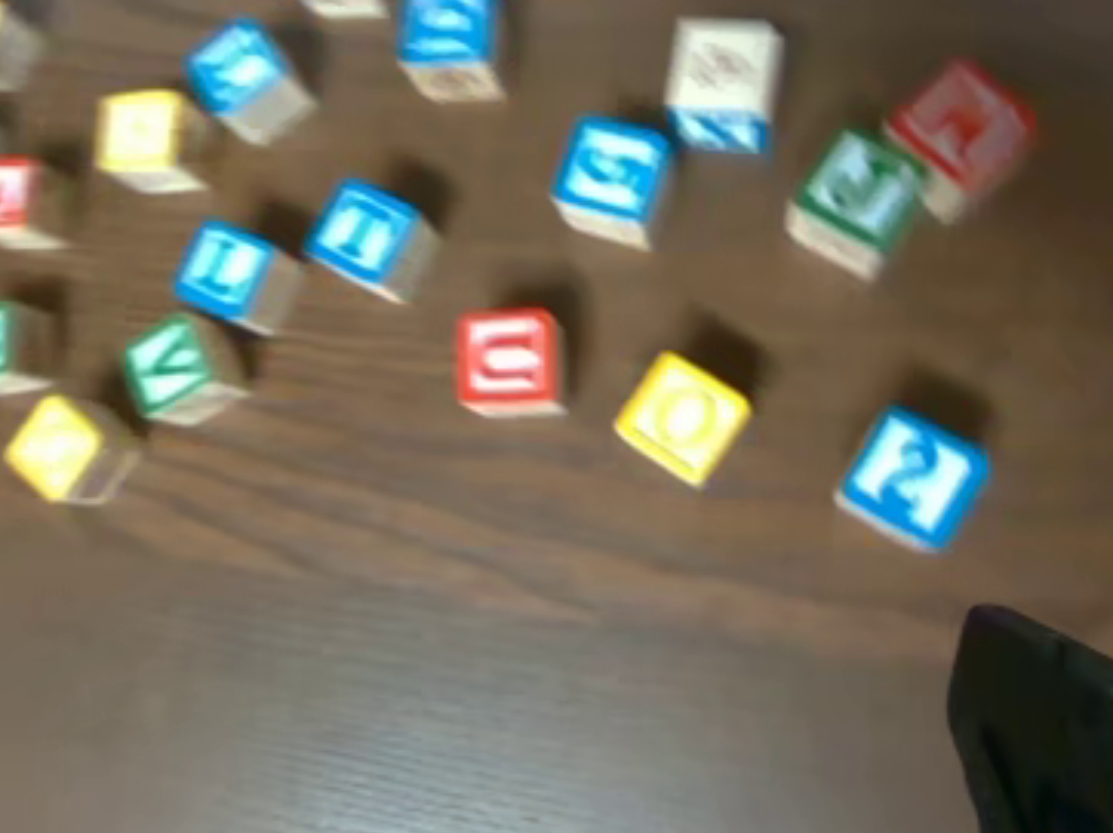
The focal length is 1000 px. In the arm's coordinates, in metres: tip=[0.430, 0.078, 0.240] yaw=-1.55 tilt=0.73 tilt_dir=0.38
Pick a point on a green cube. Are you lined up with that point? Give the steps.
Green cube: pixel (186, 376)
Spot straight below the gripper: (636, 643)
Error right in the image ≈ -0.150 m
Error up in the image ≈ 0.089 m
Image right, in the arm's axes = (cos(yaw), sin(yaw)) = (cos(-1.55), sin(-1.55)) = (0.021, -1.000)
Image up, in the arm's axes = (-sin(yaw), cos(yaw)) = (1.000, 0.021)
Move = error right · image right + error up · image up = -0.150 · (0.021, -1.000) + 0.089 · (1.000, 0.021) = (0.086, 0.152) m
Target = tip + move = (0.430, 0.078) + (0.086, 0.152) = (0.516, 0.230) m
Length of the move = √(0.086² + 0.152²) = 0.175 m
Lined up (within 0.02 m)? 0.175 ≥ 0.02, so no
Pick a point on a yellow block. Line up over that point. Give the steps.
Yellow block: pixel (684, 413)
Spot straight below the gripper: (636, 643)
Error right in the image ≈ 0.019 m
Error up in the image ≈ 0.069 m
Image right, in the arm's axes = (cos(yaw), sin(yaw)) = (cos(-1.55), sin(-1.55)) = (0.021, -1.000)
Image up, in the arm's axes = (-sin(yaw), cos(yaw)) = (1.000, 0.021)
Move = error right · image right + error up · image up = 0.019 · (0.021, -1.000) + 0.069 · (1.000, 0.021) = (0.069, -0.018) m
Target = tip + move = (0.430, 0.078) + (0.069, -0.018) = (0.499, 0.060) m
Length of the move = √(0.069² + (-0.018)²) = 0.071 m
Lined up already (within 0.02 m)? 0.071 ≥ 0.02, so no
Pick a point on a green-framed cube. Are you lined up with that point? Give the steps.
Green-framed cube: pixel (1, 348)
Spot straight below the gripper: (636, 643)
Error right in the image ≈ -0.232 m
Error up in the image ≈ 0.105 m
Image right, in the arm's axes = (cos(yaw), sin(yaw)) = (cos(-1.55), sin(-1.55)) = (0.021, -1.000)
Image up, in the arm's axes = (-sin(yaw), cos(yaw)) = (1.000, 0.021)
Move = error right · image right + error up · image up = -0.232 · (0.021, -1.000) + 0.105 · (1.000, 0.021) = (0.100, 0.234) m
Target = tip + move = (0.430, 0.078) + (0.100, 0.234) = (0.530, 0.312) m
Length of the move = √(0.100² + 0.234²) = 0.254 m
Lined up (within 0.02 m)? 0.254 ≥ 0.02, so no
